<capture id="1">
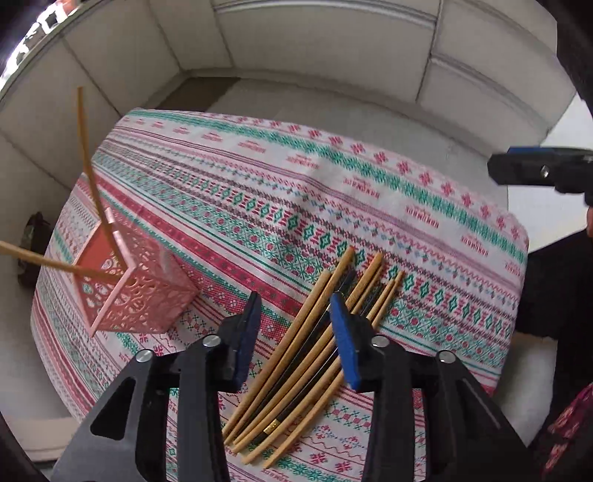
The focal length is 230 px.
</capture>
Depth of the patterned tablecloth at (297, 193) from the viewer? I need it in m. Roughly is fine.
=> 0.23 m
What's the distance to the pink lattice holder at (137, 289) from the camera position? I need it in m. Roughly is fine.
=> 0.14 m
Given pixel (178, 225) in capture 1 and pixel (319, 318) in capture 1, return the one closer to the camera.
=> pixel (319, 318) in capture 1
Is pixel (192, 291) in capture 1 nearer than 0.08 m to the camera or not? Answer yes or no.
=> no
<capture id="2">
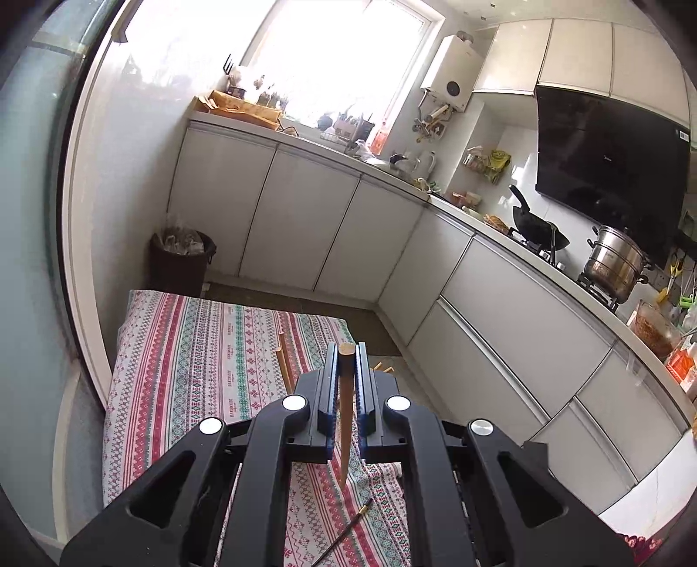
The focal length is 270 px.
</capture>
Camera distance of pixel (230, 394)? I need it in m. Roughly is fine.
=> 0.46 m
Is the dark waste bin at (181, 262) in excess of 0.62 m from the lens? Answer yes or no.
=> yes
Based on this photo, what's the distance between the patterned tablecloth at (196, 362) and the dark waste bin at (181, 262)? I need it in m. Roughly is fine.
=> 0.53 m
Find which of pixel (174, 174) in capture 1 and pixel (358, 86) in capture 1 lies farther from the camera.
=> pixel (358, 86) in capture 1
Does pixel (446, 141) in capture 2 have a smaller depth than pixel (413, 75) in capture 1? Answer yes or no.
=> no
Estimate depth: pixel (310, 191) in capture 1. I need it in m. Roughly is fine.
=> 0.23 m
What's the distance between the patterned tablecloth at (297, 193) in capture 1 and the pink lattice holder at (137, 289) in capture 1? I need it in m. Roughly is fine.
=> 0.17 m
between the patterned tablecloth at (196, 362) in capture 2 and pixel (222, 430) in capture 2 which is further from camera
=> the patterned tablecloth at (196, 362) in capture 2
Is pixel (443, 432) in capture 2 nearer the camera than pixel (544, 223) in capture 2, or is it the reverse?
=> pixel (443, 432) in capture 2
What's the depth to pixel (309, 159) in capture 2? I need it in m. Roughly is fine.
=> 1.05 m
